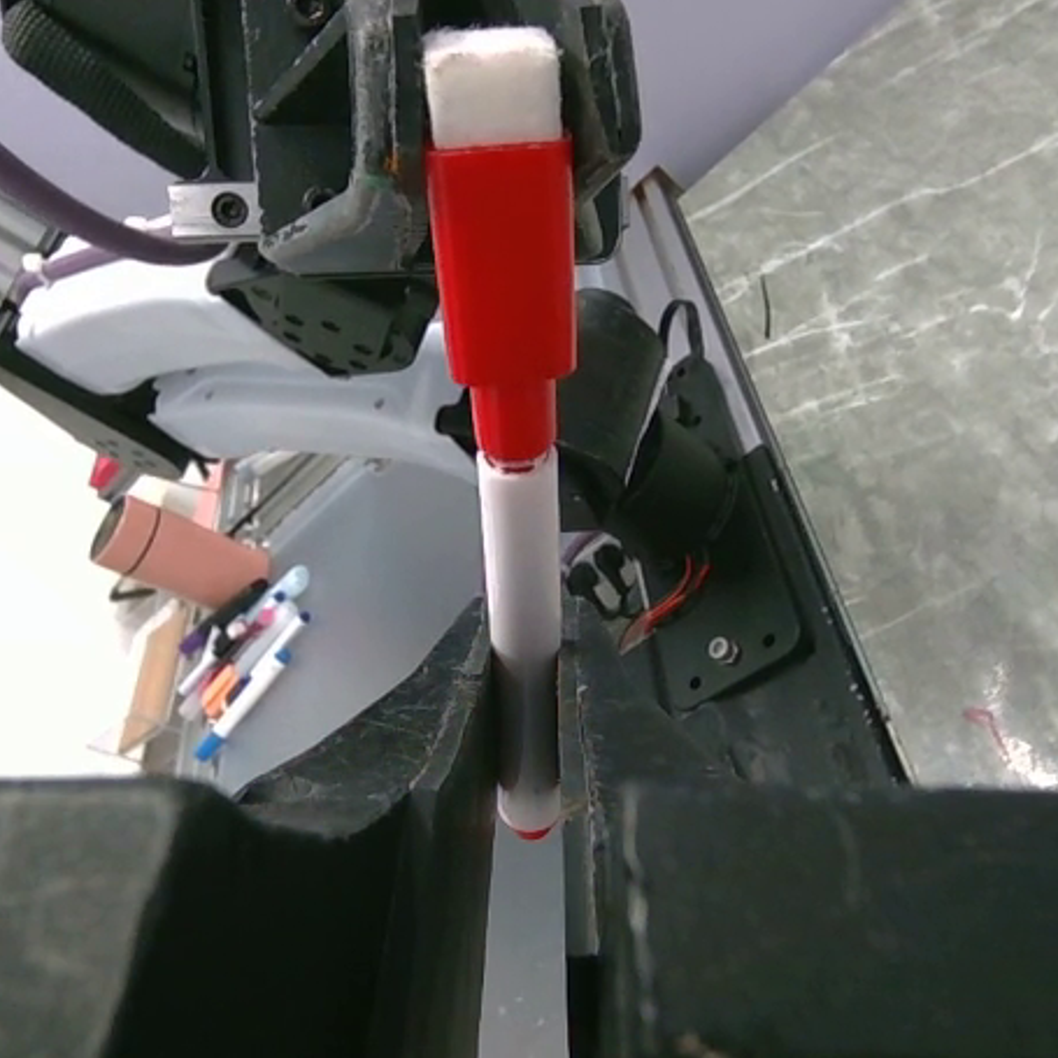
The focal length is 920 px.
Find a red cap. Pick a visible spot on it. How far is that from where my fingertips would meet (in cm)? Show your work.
Where the fingertips would meet: at (531, 622), depth ≈ 14.9 cm
Red cap: at (496, 198), depth ≈ 7.9 cm
Ahead = object depth - fingertip depth = 7.9 - 14.9 = -7.0 cm
Right of the fingertips ≈ -0.1 cm
Down from the fingertips ≈ -4.5 cm
Distance = √(ahead² + right² + down²) = √((-7.0)² + (-0.1)² + (-4.5)²) = 8.3 cm
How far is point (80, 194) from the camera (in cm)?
59.1
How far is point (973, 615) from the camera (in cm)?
34.0
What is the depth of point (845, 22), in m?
0.571
